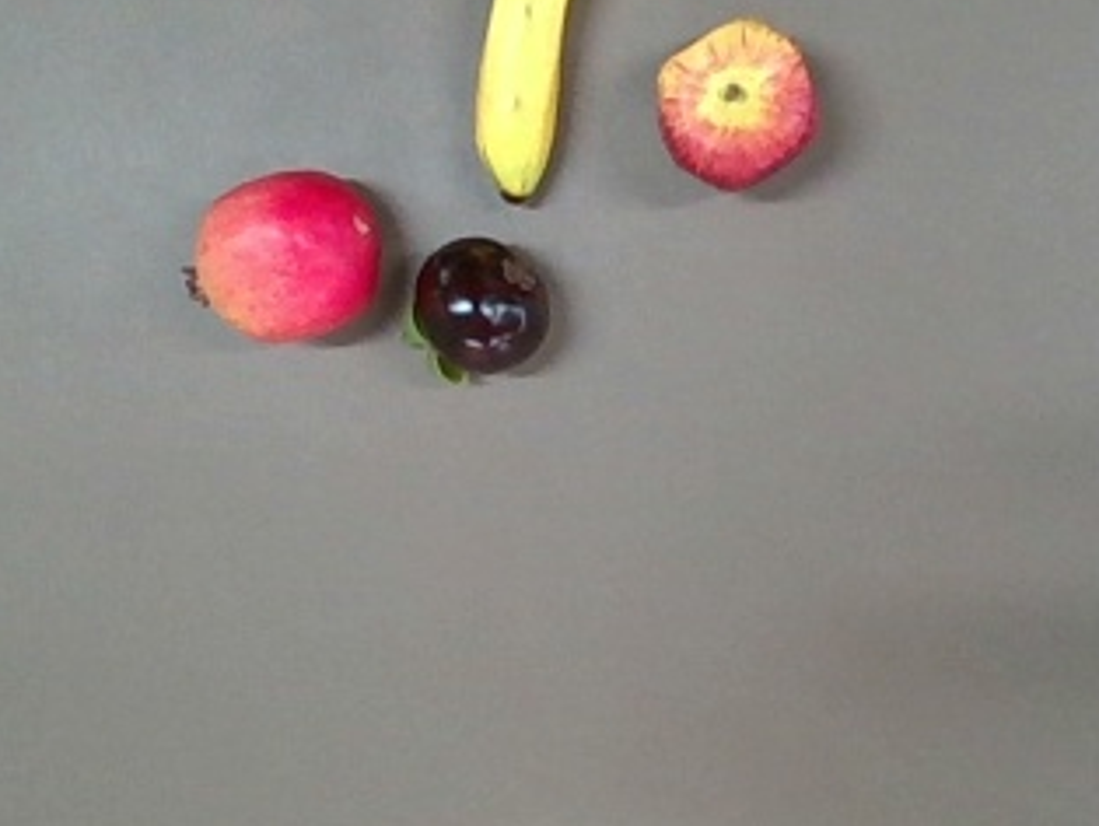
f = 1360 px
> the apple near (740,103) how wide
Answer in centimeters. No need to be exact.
roughly 7 cm
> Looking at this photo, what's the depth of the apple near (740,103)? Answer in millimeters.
556 mm or so.
